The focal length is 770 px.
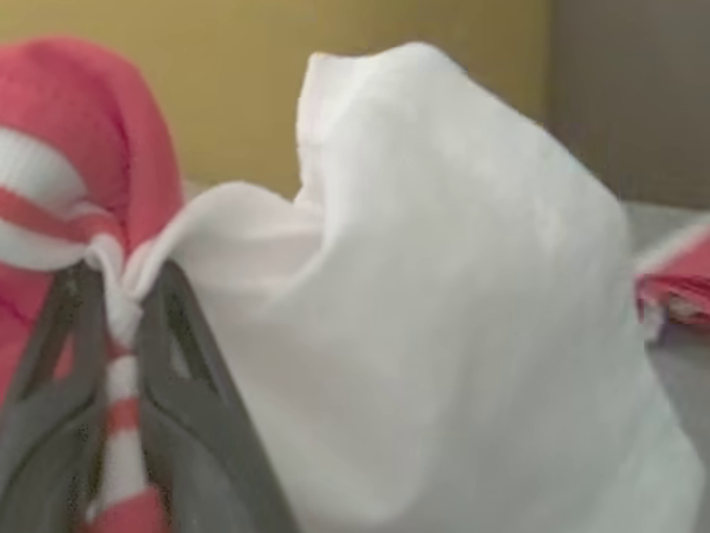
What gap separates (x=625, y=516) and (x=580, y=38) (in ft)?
2.70

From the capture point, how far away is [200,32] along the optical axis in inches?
30.33

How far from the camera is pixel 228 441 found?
2.97 inches

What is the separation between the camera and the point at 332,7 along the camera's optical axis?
673mm

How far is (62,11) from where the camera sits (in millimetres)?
913

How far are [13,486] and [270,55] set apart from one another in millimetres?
700

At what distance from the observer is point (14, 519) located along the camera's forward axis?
62mm

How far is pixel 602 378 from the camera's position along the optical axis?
0.492 ft

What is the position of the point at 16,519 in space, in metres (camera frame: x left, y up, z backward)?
(0.028, -0.022, -0.062)

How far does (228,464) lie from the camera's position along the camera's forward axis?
73mm

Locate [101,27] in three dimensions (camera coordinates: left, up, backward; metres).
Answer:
(0.295, 0.289, -0.872)

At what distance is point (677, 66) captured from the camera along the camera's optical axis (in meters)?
0.86

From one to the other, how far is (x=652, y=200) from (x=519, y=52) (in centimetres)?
23.3

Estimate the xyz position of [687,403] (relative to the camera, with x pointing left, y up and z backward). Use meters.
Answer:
(-0.154, -0.065, -0.434)

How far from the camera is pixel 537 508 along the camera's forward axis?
143 mm
